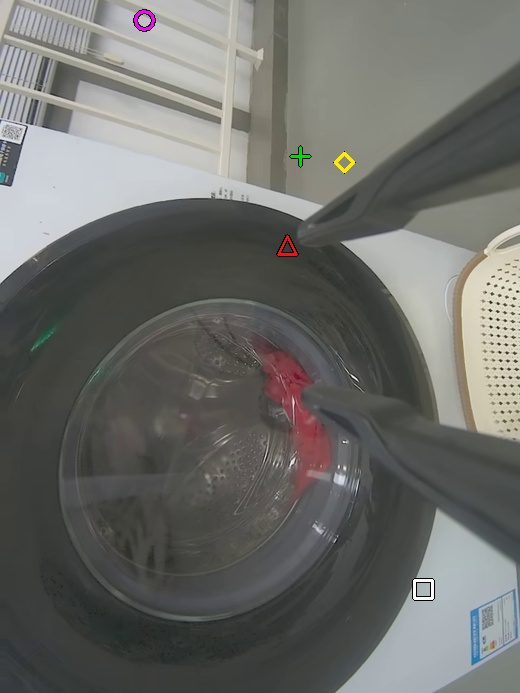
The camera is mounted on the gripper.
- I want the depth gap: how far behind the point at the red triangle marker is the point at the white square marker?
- 6.3 centimeters
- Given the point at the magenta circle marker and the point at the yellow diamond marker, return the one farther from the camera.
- The point at the magenta circle marker
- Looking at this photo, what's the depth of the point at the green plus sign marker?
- 132.1 centimeters
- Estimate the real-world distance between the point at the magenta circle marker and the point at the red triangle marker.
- 177.1 centimeters
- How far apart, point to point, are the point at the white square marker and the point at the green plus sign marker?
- 137.4 centimeters
